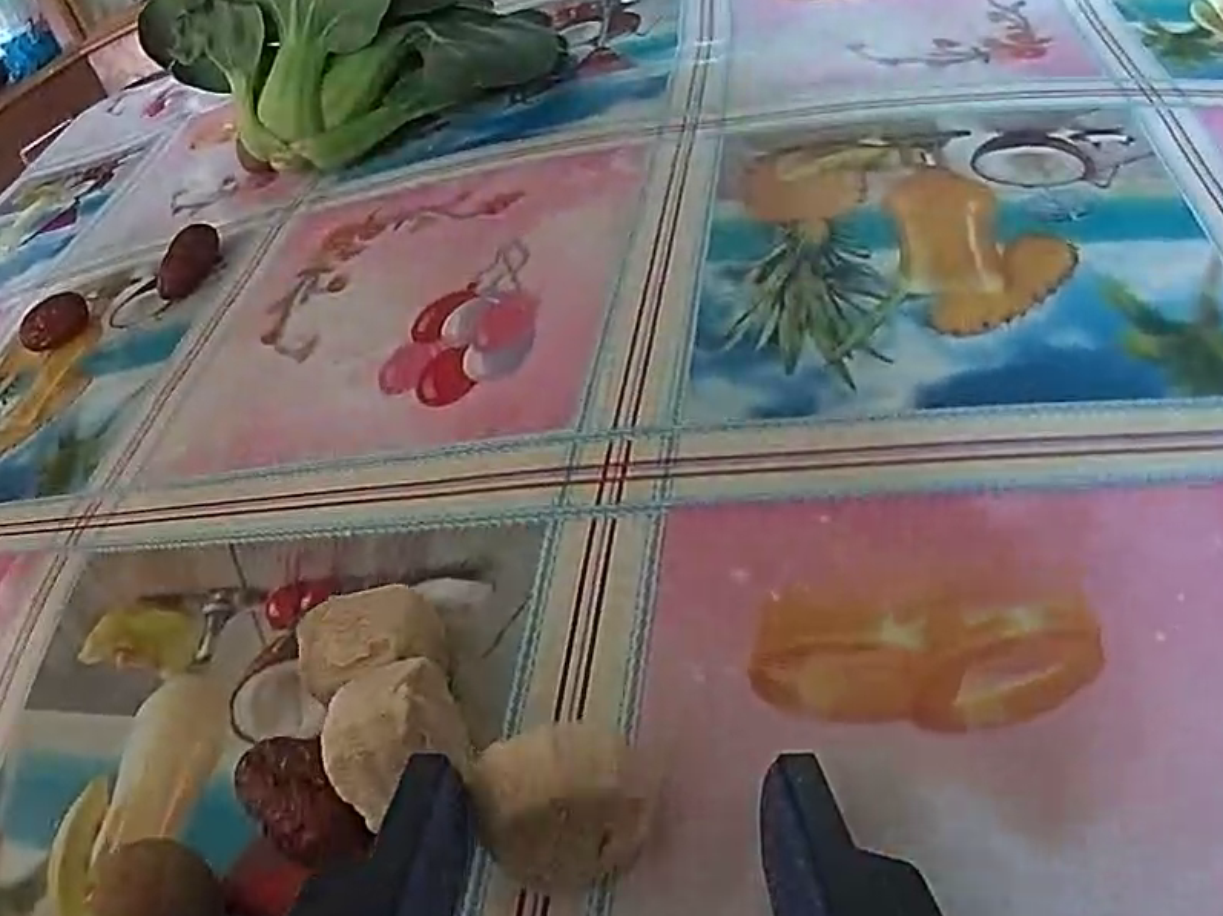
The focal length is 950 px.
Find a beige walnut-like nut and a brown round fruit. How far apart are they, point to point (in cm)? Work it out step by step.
Beige walnut-like nut: at (396, 712), depth ≈ 13.1 cm
Brown round fruit: at (158, 913), depth ≈ 12.4 cm
Offset across the image ≈ 5.0 cm
Depth offset = 13.1 - 12.4 = 0.7 cm
Straight-line distance = √(offset across the image² + depth offset²) = √(5.0² + 0.7²) = 5.0 cm
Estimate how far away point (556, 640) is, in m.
0.158
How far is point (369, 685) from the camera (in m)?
0.137
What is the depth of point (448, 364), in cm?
21.8
